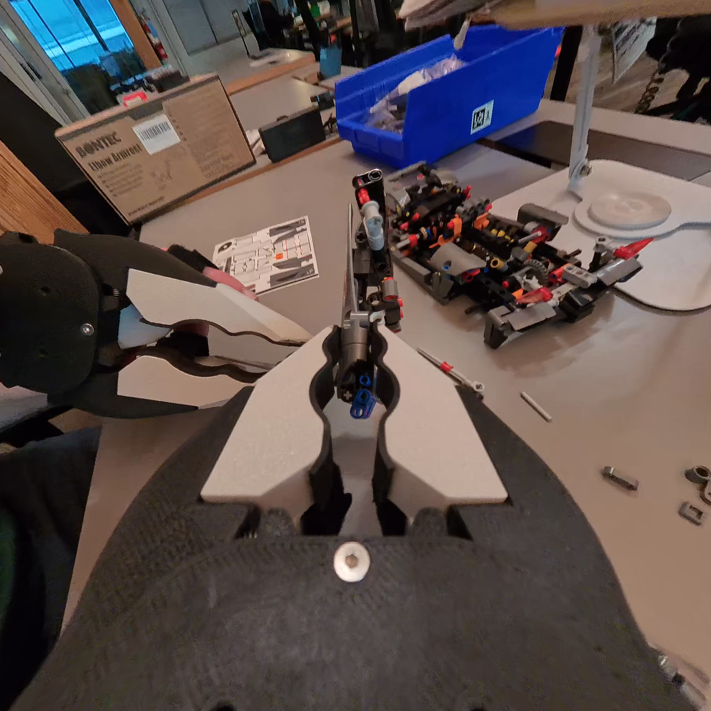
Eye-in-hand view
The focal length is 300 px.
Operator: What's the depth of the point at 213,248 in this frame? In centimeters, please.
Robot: Approx. 45.5 centimeters.
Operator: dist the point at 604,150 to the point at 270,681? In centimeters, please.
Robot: Approx. 56.9 centimeters.
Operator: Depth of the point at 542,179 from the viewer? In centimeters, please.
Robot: Approx. 36.5 centimeters.
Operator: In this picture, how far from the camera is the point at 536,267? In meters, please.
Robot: Approx. 0.248 meters.
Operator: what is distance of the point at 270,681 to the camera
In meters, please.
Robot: Approx. 0.038 meters.
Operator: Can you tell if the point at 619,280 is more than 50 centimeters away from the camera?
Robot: No.
